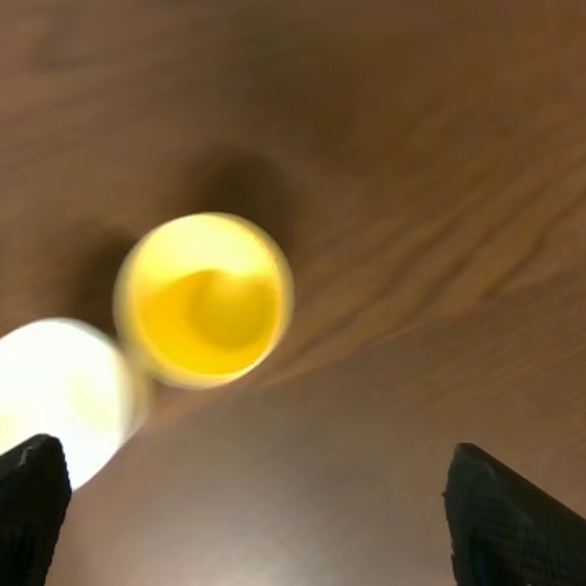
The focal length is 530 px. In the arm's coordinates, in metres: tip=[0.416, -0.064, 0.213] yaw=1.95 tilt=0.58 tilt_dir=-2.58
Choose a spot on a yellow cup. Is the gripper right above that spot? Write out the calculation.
Yellow cup: at (205, 284)
Where the gripper would land: (293, 404)
Error right in the picture ≈ -0.052 m
Error up in the picture ≈ 0.070 m
Picture right, in the arm's axes = (cos(yaw), sin(yaw)) = (cos(1.95), sin(1.95)) = (-0.370, 0.929)
Picture up, in the arm's axes = (-sin(yaw), cos(yaw)) = (-0.929, -0.370)
Move = error right · picture right + error up · picture up = -0.052 · (-0.370, 0.929) + 0.070 · (-0.929, -0.370) = (-0.046, -0.074) m
New position = tip + move = (0.416, -0.064) + (-0.046, -0.074) = (0.370, -0.138) m
Distance to move = √((-0.046)² + (-0.074)²) = 0.087 m
Lined up (within 0.02 m)? 0.087 ≥ 0.02, so no
